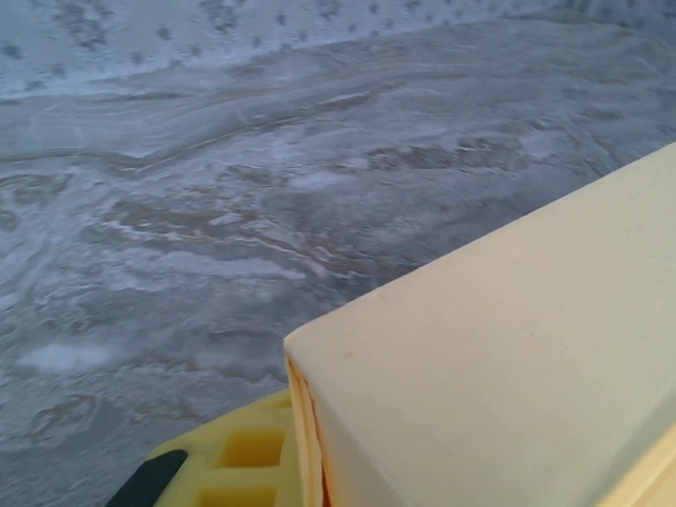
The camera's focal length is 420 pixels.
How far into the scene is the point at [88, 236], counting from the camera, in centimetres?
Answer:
20.7cm.
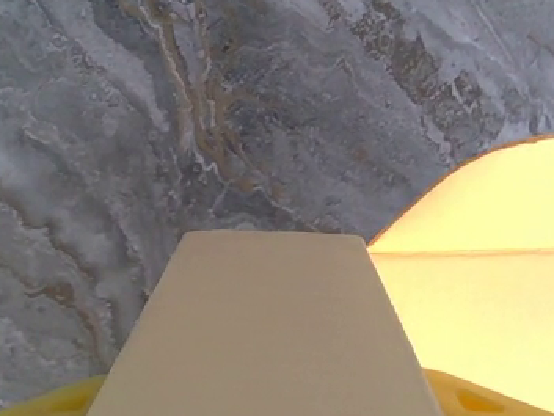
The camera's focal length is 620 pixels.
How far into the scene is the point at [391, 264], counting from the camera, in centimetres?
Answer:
14.6cm.
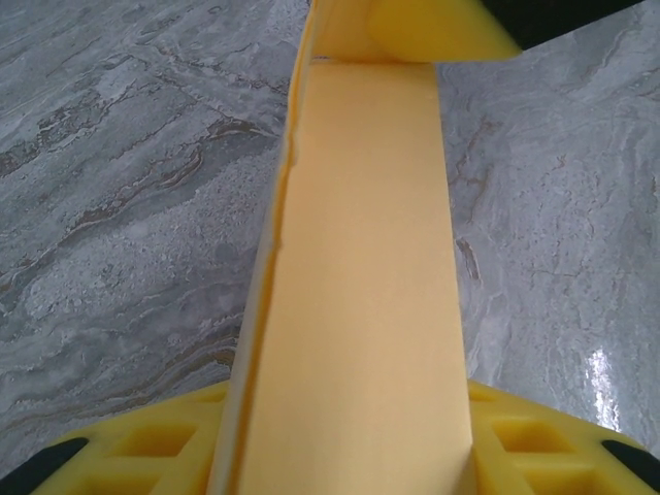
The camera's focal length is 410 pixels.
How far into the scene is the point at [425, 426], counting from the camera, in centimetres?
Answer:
6.0cm.
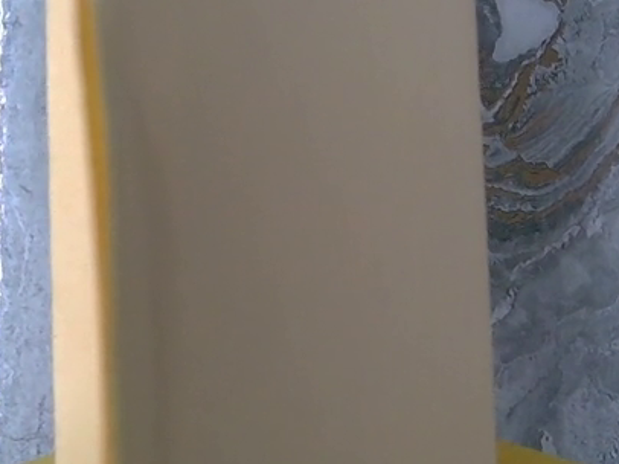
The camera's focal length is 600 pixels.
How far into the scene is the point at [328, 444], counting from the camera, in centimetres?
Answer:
5.2cm.
